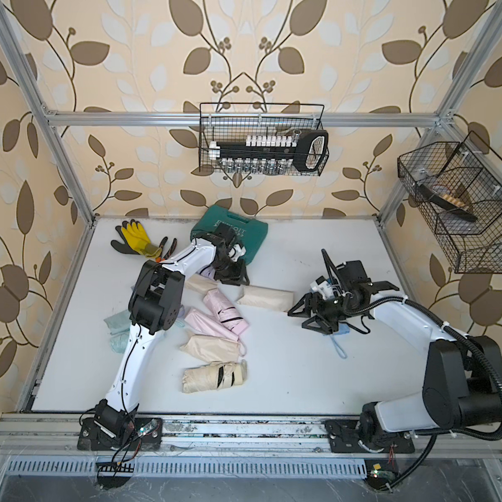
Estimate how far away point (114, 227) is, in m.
1.20
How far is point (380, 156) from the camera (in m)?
1.05
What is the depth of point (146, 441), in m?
0.74
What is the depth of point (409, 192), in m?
0.86
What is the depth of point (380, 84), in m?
0.87
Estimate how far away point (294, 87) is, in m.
0.88
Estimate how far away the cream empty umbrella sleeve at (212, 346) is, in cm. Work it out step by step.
Edges: (186, 341), (239, 352)
Physical size ≈ 15.7 cm
Apparent size = √((239 - 186)² + (352 - 341)²) = 54 px
Focal length ≈ 310 px
Distance = focal length · physical size / apparent size = 310 · 15.7 / 54 = 90.1 cm
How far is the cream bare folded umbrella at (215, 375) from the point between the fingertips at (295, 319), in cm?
26.4
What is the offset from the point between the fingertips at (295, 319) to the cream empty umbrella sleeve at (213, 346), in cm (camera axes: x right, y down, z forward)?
-22.8, 8.2, 2.2
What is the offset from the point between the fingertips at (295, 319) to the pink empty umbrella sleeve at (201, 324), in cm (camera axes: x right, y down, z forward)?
-26.5, 2.4, 4.7
